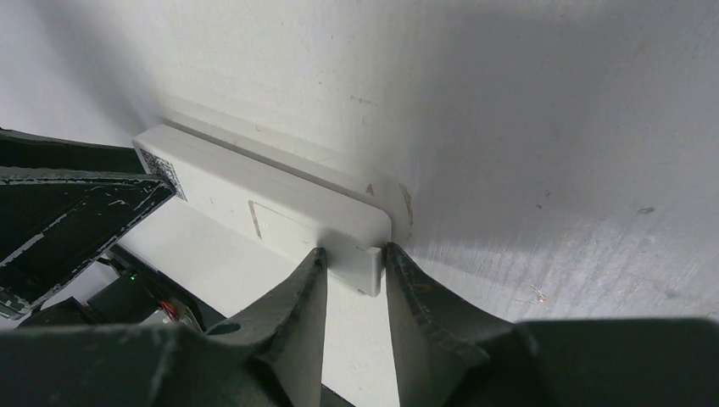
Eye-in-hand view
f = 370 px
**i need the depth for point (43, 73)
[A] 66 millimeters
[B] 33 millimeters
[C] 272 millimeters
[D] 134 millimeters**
C

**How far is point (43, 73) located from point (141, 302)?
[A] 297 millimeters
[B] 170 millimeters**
A

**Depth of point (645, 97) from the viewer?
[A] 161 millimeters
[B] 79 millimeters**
B

